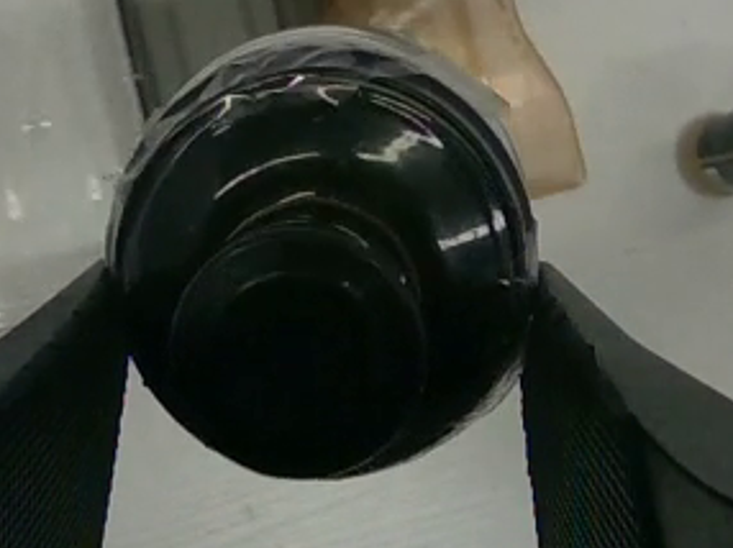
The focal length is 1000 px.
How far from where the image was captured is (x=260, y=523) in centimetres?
42.6

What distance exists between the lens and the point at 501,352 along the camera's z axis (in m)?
0.14

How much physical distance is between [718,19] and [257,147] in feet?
1.36

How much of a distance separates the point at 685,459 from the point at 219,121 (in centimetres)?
7.1

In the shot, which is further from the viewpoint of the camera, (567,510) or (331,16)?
(331,16)

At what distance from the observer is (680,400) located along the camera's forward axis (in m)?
0.10

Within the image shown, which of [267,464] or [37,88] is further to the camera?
[37,88]

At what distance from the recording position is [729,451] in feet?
0.27

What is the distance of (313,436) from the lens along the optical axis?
0.391 feet

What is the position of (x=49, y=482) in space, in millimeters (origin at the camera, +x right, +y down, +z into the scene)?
(-32, 21, 102)

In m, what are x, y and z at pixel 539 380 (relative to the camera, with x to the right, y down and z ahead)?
(0.022, 0.013, 0.128)

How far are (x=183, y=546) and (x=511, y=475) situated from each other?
14.4 cm

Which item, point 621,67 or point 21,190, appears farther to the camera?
point 621,67

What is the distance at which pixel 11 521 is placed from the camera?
92 mm

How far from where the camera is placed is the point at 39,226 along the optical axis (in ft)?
1.33

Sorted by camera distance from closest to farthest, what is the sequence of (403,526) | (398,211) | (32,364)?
(32,364)
(398,211)
(403,526)

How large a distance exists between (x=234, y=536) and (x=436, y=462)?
0.299ft

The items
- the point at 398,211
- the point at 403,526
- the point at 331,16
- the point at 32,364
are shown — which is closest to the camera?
the point at 32,364

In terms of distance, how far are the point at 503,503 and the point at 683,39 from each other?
23.4cm

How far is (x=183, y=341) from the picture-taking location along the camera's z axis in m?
0.12

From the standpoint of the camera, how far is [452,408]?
0.447 ft

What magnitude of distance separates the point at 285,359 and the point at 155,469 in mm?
318

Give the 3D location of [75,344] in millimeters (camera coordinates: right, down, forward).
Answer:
(-33, 8, 114)
